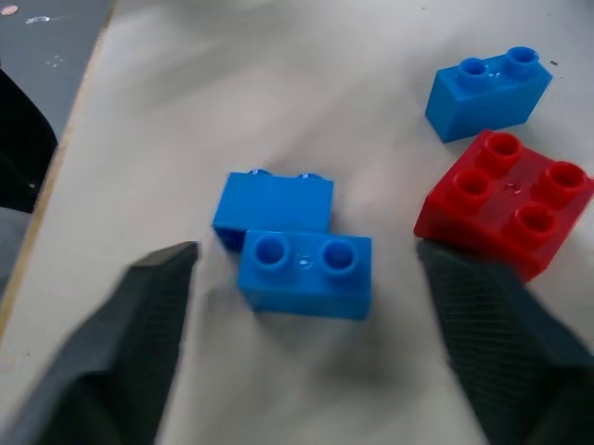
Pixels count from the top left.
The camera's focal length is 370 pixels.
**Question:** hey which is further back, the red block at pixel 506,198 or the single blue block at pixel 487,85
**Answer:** It would be the single blue block.

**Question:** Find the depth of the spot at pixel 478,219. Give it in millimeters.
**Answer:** It's 82 mm away.

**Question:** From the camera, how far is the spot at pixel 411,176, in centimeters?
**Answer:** It's about 11.7 cm away.

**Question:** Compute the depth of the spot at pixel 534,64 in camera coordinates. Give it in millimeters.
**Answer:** Somewhere near 106 mm.

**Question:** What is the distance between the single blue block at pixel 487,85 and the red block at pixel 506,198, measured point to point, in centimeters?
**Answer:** Approximately 4.4 cm.

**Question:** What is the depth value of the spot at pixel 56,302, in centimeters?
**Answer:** Close to 10.3 cm.

